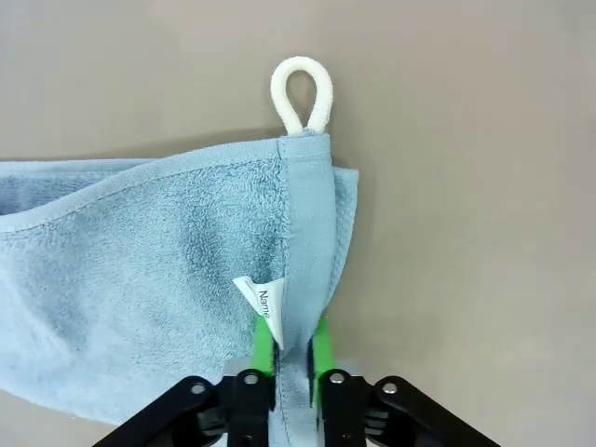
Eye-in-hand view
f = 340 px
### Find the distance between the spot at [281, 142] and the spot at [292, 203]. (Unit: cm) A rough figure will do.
2 cm.

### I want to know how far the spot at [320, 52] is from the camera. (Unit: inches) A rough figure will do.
4 in.

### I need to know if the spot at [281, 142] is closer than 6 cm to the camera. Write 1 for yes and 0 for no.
0

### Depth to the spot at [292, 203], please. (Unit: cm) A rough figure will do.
13 cm.

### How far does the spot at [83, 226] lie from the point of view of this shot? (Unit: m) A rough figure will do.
0.13 m.

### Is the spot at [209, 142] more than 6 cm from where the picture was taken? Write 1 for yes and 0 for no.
1

